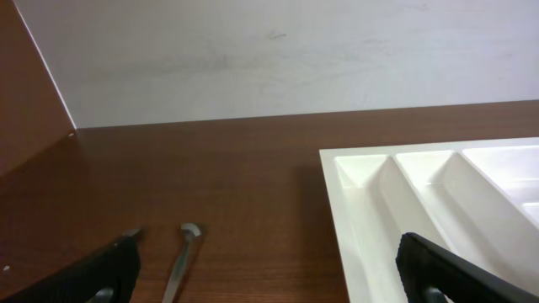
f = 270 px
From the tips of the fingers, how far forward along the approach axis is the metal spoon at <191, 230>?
7.4 inches
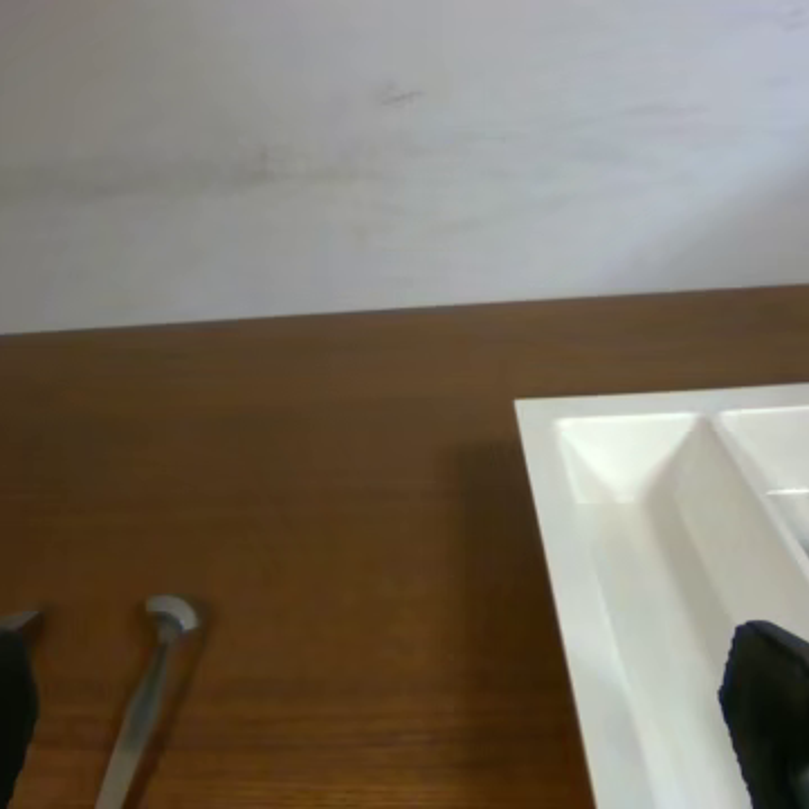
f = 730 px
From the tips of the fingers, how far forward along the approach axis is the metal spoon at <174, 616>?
7.4 inches
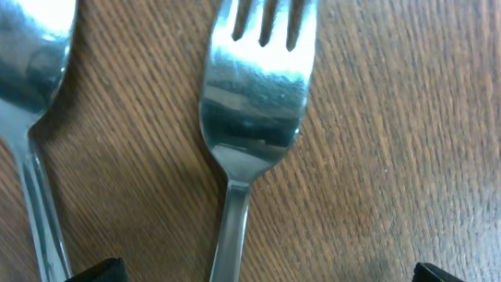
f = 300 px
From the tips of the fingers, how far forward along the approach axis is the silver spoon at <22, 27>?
0.5 inches
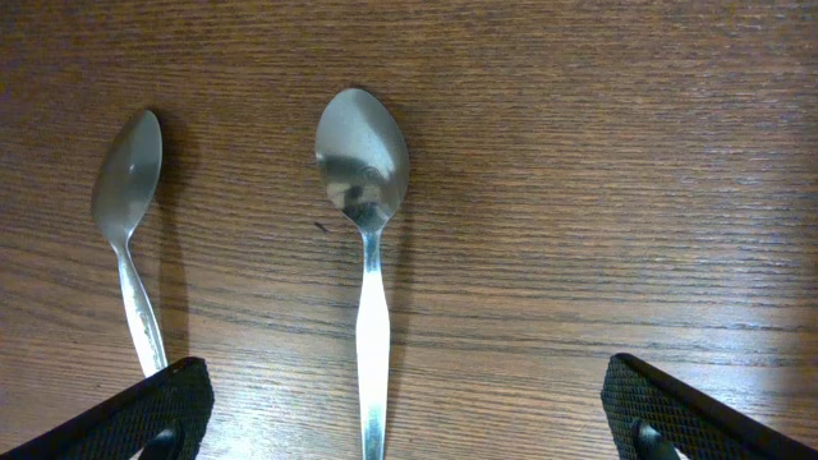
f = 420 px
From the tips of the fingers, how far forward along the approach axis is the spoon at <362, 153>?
2.0 inches
